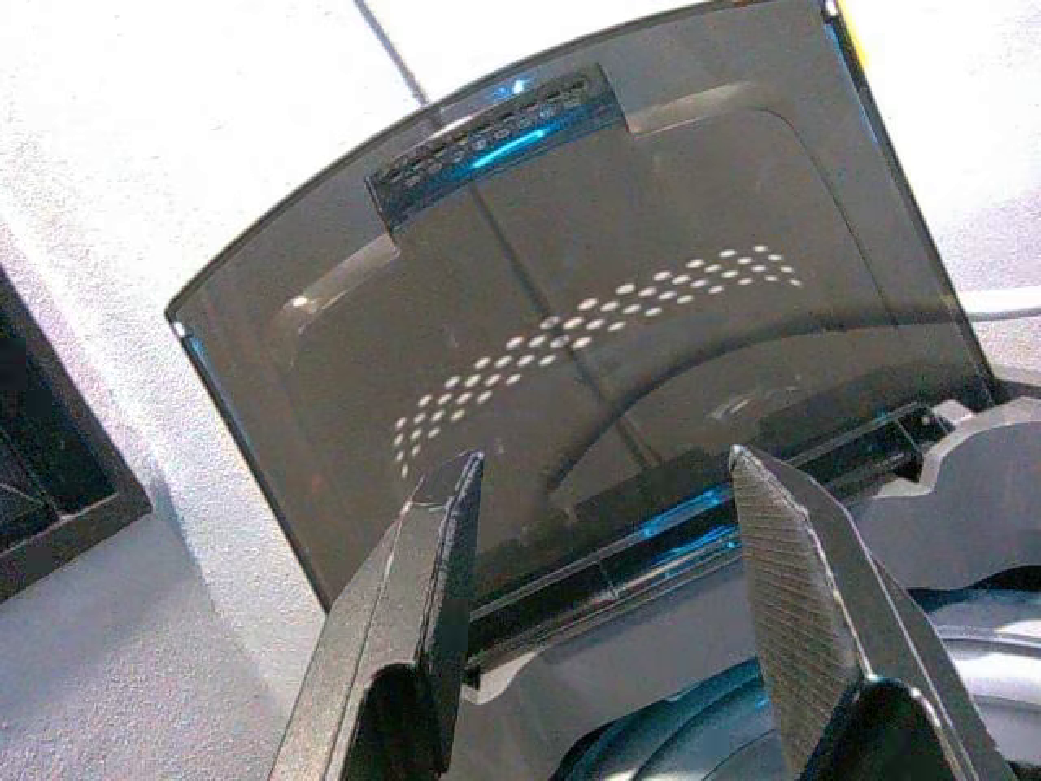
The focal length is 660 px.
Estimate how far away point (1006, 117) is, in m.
0.538
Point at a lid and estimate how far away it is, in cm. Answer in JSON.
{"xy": [644, 253], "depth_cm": 37.3}
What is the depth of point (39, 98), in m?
0.483
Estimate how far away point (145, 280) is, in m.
0.500
